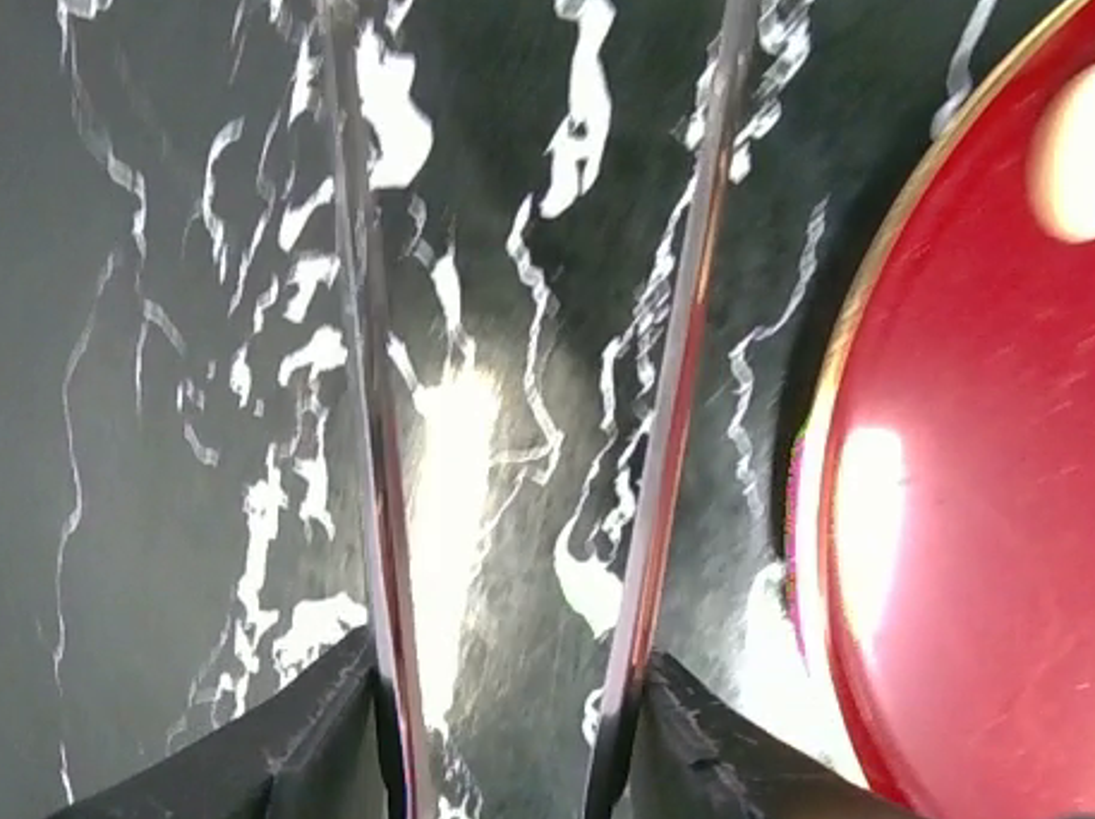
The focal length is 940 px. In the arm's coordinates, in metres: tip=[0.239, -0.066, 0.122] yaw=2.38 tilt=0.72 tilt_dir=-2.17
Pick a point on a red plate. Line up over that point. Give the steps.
Red plate: at (1041, 516)
Where the gripper would land: (570, 550)
Offset right in the image ≈ 0.121 m
Offset up in the image ≈ 0.015 m
Image right, in the arm's axes = (cos(yaw), sin(yaw)) = (cos(2.38), sin(2.38)) = (-0.724, 0.690)
Image up, in the arm's axes = (-sin(yaw), cos(yaw)) = (-0.690, -0.724)
Move = offset right × image right + offset up × image up = 0.121 × (-0.724, 0.690) + 0.015 × (-0.690, -0.724) = (-0.098, 0.073) m
New position = tip + move = (0.239, -0.066) + (-0.098, 0.073) = (0.141, 0.007) m
Length of the move = √((-0.098)² + 0.073²) = 0.122 m
Lined up already (within 0.02 m)? 0.122 ≥ 0.02, so no
